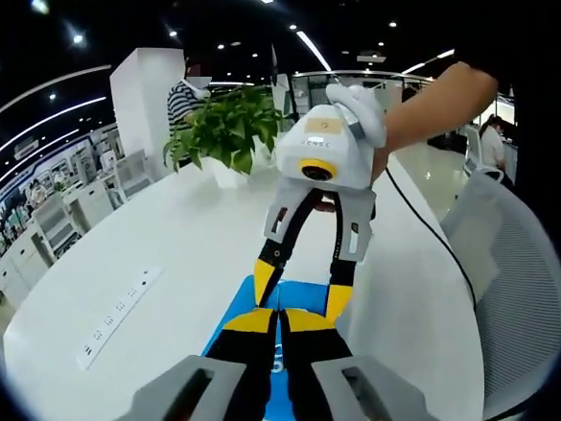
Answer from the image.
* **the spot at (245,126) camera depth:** 21.9 in.
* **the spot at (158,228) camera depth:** 20.1 in.
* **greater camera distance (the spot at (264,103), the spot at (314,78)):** The spot at (314,78).
